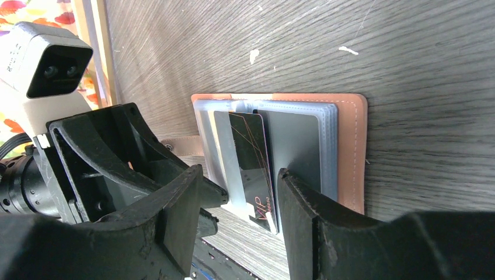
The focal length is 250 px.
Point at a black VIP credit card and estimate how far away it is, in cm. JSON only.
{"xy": [246, 122], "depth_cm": 16.1}
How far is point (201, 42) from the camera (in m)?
0.204
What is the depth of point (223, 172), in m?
0.205
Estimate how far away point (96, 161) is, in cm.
15.5
